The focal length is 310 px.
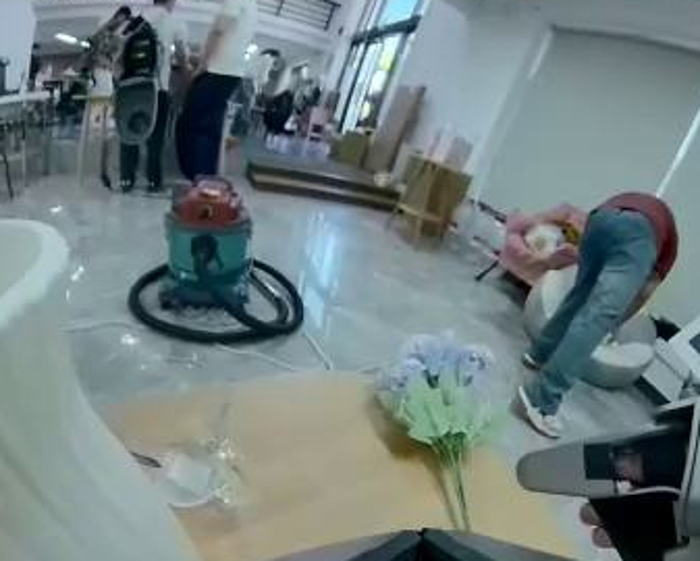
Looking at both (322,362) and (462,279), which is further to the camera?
(462,279)

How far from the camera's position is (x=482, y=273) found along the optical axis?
7.940ft

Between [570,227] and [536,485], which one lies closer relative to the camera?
[536,485]

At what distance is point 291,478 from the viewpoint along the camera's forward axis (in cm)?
24.8

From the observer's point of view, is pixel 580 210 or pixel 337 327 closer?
pixel 337 327

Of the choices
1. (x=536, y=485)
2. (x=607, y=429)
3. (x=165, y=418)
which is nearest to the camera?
(x=536, y=485)

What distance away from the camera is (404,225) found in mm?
3279

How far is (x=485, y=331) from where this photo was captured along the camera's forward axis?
1646 millimetres

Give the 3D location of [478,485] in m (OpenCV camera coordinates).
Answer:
(0.133, 0.214, 0.265)

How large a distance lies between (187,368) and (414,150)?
3827mm

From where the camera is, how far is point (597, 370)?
4.485 feet

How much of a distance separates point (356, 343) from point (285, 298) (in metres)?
0.37

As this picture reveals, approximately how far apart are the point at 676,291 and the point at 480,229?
1.72 metres

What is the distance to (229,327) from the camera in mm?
1162

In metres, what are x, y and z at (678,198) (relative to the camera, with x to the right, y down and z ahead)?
(2.253, -0.788, 1.588)

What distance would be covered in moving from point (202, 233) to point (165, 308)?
1.098ft

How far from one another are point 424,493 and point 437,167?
2708 millimetres

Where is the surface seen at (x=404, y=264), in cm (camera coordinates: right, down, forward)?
(37.0, -11.5, 221.9)

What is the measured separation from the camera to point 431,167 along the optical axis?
2.62 metres

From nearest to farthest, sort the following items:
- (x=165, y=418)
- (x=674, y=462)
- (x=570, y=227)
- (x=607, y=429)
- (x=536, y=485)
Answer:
(x=674, y=462) < (x=536, y=485) < (x=165, y=418) < (x=607, y=429) < (x=570, y=227)

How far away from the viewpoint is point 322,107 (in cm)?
704.7

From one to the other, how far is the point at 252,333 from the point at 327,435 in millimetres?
883

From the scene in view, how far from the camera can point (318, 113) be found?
6.92 metres
